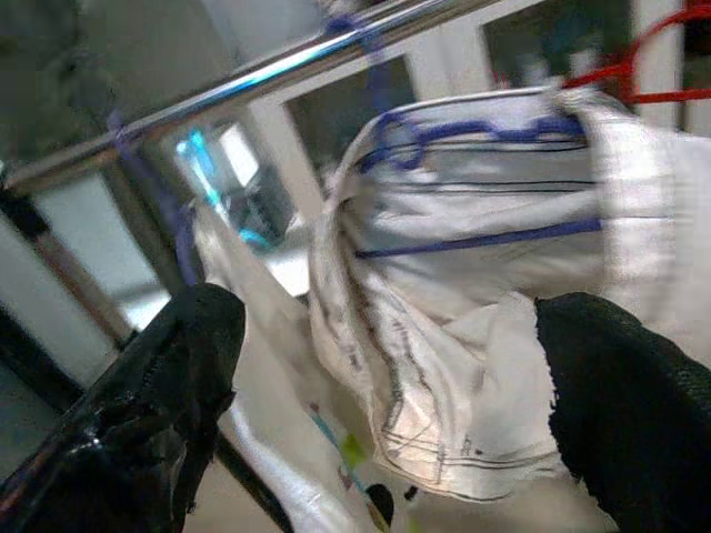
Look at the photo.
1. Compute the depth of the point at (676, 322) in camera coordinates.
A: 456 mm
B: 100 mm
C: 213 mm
C
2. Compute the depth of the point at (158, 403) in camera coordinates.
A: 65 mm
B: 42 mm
A
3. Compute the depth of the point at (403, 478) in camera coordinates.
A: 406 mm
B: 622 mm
A
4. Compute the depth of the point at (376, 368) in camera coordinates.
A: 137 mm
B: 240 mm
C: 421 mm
C
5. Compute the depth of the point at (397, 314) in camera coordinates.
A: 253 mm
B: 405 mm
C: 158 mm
B
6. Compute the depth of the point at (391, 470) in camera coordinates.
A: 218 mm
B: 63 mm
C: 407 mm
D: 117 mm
C
